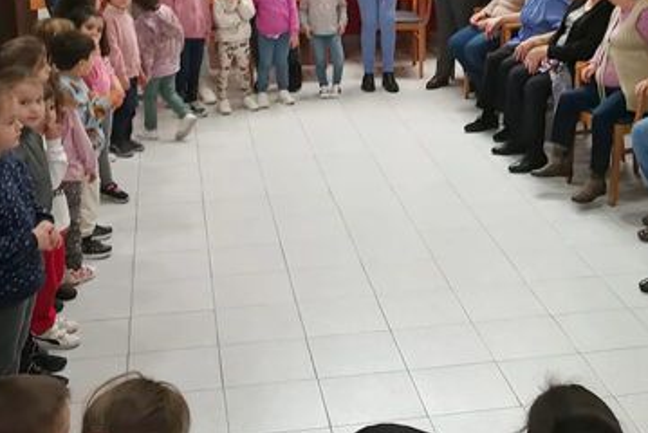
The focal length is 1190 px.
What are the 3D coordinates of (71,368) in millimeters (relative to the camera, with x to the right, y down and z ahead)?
(-926, 561, 4514)

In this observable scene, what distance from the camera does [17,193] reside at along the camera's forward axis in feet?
12.2

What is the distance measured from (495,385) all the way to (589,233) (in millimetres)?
1740

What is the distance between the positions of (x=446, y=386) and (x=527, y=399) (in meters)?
0.30

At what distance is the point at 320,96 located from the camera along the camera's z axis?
8589 mm

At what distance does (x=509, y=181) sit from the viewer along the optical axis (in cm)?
659

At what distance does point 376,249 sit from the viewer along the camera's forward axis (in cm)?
563

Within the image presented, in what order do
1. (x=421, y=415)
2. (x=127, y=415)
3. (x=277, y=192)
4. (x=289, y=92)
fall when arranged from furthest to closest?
(x=289, y=92) > (x=277, y=192) > (x=421, y=415) > (x=127, y=415)

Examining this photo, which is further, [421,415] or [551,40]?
[551,40]

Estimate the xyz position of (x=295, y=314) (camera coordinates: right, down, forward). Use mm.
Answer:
(-116, 405, 4945)

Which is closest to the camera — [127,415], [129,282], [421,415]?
[127,415]

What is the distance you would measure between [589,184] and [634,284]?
1.17 m

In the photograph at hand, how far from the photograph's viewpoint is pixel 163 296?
5.16 meters

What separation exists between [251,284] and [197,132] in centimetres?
265

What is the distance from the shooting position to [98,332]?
15.8 ft

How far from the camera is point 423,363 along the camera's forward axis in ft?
14.6

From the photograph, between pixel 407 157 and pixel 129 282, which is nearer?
pixel 129 282

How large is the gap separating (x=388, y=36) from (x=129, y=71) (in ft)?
8.49

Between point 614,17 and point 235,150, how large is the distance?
244cm

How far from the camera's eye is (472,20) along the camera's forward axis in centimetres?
812

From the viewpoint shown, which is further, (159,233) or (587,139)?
(587,139)

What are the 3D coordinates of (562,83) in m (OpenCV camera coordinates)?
(1.35, -0.75, 6.64)

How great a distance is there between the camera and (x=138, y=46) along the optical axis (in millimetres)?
7057
